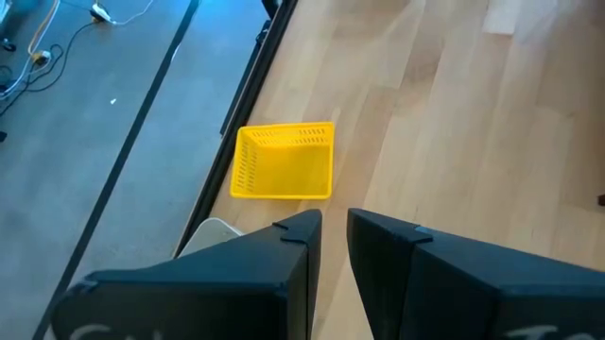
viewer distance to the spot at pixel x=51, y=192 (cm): 162.1
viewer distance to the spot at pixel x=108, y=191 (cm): 153.8
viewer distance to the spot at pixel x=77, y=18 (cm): 203.8
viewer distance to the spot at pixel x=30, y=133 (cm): 181.0
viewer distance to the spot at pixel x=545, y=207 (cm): 38.4
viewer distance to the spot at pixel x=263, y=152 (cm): 51.6
